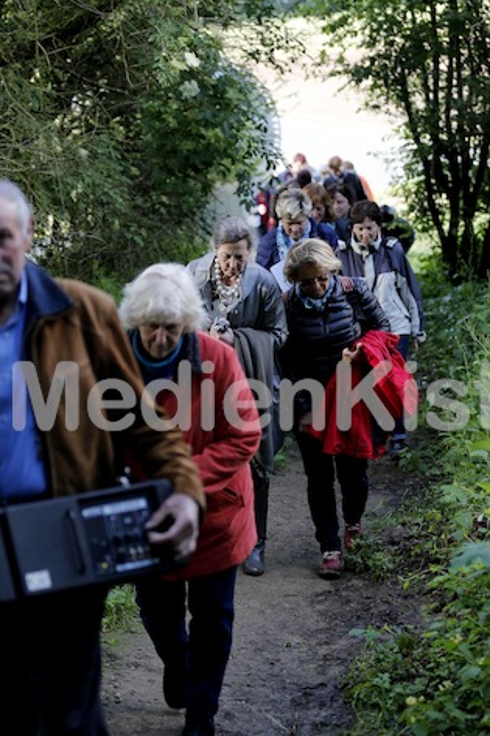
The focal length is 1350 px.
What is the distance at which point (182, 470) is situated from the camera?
3.88 m

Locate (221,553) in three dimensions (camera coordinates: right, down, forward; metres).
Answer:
(-0.09, 0.75, 5.44)

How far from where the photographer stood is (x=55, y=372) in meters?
3.65

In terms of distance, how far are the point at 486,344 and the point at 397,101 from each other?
21.9ft

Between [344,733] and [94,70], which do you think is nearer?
[344,733]

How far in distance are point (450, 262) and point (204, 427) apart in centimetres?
1218

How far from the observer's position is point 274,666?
6820 mm

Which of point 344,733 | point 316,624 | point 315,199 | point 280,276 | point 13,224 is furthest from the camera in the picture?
point 315,199

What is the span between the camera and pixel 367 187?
59.0 ft

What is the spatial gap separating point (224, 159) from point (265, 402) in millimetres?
6353

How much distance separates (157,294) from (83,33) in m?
8.09

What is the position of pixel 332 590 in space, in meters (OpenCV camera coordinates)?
(0.52, 1.33, 8.06)

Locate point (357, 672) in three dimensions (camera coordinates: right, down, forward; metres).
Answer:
(0.53, 1.44, 6.33)

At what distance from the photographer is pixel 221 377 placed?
17.4 feet

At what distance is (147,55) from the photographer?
1231 centimetres

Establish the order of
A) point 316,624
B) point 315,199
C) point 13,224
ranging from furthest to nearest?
point 315,199
point 316,624
point 13,224

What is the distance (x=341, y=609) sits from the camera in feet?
25.1

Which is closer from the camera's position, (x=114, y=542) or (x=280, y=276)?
(x=114, y=542)

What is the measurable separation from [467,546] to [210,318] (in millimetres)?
2949

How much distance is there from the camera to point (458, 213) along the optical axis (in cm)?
1667

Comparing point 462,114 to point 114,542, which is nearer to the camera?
point 114,542

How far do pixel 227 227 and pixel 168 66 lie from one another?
14.8 ft

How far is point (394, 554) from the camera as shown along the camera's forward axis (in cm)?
838
